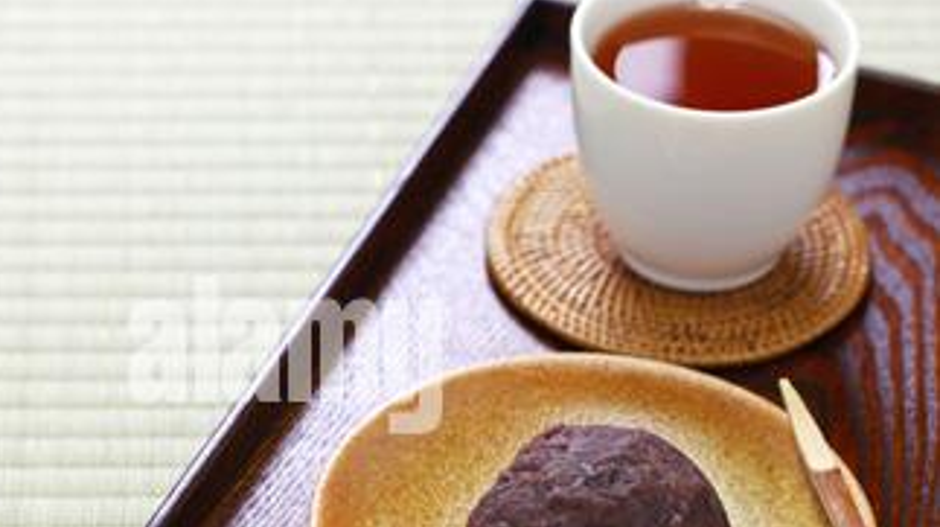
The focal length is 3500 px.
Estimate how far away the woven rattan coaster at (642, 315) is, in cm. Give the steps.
Opposite edges: (485, 239), (867, 289)
Actual size ≈ 11.5 cm
Apparent size = sqrt((867 - 485)^2 + (289 - 239)^2) = 385 px
Depth = focal length * actual size / apparent size = 3500 * 11.5 / 385 = 104.5 cm
